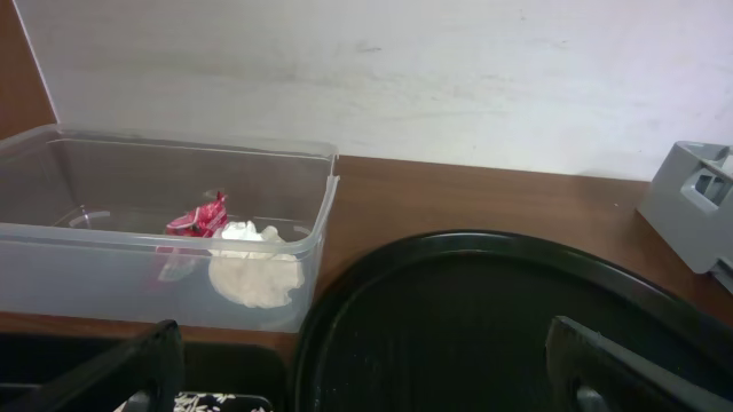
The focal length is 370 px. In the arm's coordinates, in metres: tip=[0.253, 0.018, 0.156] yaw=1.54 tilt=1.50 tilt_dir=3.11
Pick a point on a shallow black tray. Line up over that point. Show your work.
Shallow black tray: at (426, 326)
Where the gripper would land: below the picture
Error right in the picture ~ 0.062 m
Error up in the picture ~ 0.154 m
Picture right, in the arm's axes = (cos(yaw), sin(yaw)) = (cos(1.54), sin(1.54)) = (0.031, 1.000)
Picture up, in the arm's axes = (-sin(yaw), cos(yaw)) = (-1.000, 0.031)
Move = error right * picture right + error up * picture up = 0.062 * (0.031, 1.000) + 0.154 * (-1.000, 0.031) = (-0.152, 0.067) m
New position = tip + move = (0.253, 0.018) + (-0.152, 0.067) = (0.101, 0.085) m
Distance to move = sqrt((-0.152)**2 + 0.067**2) = 0.166 m
Lined up to begin with (within 0.02 m)? 0.166 >= 0.02, so no
